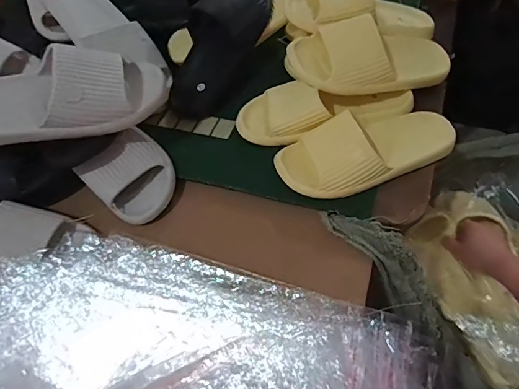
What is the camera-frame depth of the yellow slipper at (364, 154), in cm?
56.5
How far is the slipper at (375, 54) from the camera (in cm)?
60.3
